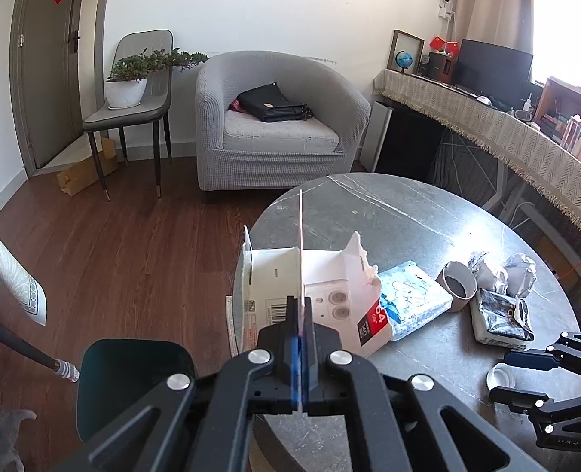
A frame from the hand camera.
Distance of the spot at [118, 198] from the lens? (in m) 1.131m.
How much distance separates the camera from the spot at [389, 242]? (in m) 0.280m.
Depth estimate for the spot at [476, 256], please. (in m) 0.233m.
